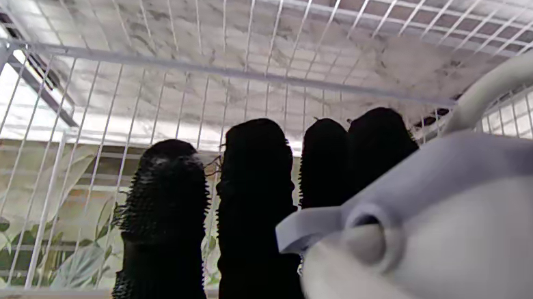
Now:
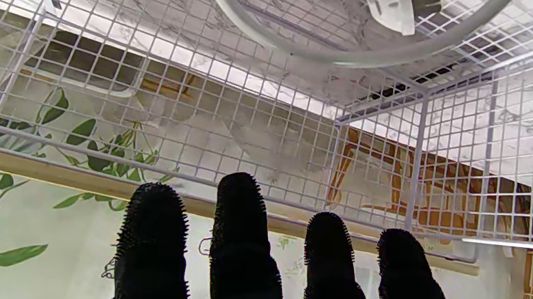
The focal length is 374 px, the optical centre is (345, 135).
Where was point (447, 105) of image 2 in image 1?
[502, 114]
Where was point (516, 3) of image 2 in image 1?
out of view
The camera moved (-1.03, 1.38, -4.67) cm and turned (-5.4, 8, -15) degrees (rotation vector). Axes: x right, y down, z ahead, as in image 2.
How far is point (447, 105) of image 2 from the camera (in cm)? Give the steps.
Same point in image 1: (502, 114)
Lens distortion: small
Corrected for the turn = (502, 114) rotated by (5.4, -8, 15) degrees = (449, 114)
Parallax in y = 114 − 105 = 9 px, too small to triangulate
Depth by eye ≈ 44.6 cm
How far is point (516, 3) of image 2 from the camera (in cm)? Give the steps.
Same point in image 1: out of view, so can't triangulate
Depth by eye ≈ 25.6 cm
